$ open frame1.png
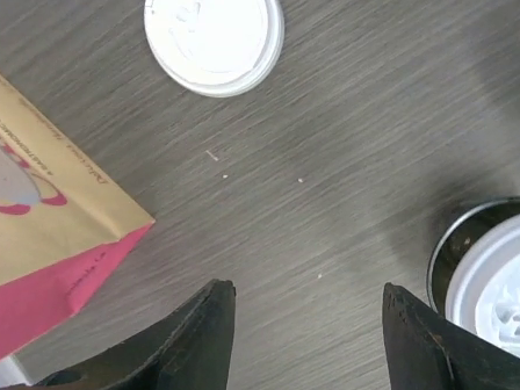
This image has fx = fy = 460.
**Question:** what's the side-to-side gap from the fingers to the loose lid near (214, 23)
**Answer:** left by 6.1cm

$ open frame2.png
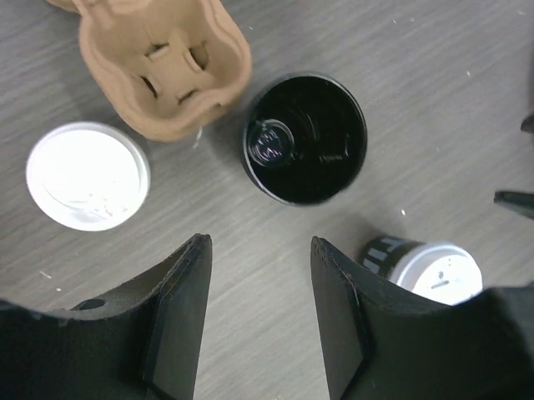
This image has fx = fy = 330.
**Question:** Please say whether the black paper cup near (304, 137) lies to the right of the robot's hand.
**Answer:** yes

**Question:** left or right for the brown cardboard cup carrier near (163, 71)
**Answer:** left

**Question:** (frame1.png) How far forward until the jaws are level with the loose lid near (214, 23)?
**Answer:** 20.5cm

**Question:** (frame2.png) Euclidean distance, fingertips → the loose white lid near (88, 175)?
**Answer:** 18.7cm

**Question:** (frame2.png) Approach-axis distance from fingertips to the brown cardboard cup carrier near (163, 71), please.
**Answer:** 17.1cm

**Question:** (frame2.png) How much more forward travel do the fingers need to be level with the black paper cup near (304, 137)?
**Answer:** 15.5cm

